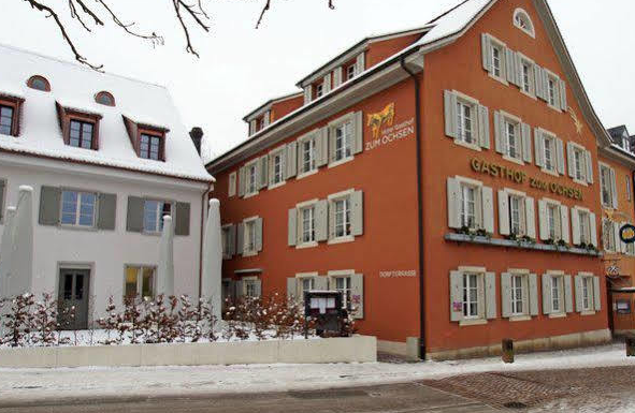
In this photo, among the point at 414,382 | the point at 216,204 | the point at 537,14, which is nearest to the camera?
the point at 414,382

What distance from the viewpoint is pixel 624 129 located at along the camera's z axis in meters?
32.6

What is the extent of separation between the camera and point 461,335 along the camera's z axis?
1653 centimetres

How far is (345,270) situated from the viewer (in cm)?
1871

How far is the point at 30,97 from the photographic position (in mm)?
22721

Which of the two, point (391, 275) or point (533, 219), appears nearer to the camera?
point (391, 275)

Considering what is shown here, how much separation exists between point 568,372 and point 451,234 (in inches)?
193

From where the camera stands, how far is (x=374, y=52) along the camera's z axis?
19976 mm

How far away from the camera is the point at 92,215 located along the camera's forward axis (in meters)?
22.0

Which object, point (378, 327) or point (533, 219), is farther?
point (533, 219)

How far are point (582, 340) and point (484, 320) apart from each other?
23.9 feet

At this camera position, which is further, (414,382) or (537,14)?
(537,14)

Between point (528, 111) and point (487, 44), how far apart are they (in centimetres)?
344

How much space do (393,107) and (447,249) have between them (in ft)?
16.1

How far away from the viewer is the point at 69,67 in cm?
2630

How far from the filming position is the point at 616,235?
90.0 feet

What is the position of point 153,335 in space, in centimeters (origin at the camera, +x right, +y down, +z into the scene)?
(-415, 326, 1436)

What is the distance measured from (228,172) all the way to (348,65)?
1027 centimetres

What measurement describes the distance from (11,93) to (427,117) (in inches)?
612

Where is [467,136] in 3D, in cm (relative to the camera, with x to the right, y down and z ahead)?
(508, -236, 1846)

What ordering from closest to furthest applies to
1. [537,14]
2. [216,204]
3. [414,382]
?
[414,382], [216,204], [537,14]

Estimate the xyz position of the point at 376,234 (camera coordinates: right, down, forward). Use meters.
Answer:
(1.90, 0.89, 17.71)

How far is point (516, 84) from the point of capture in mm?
20776
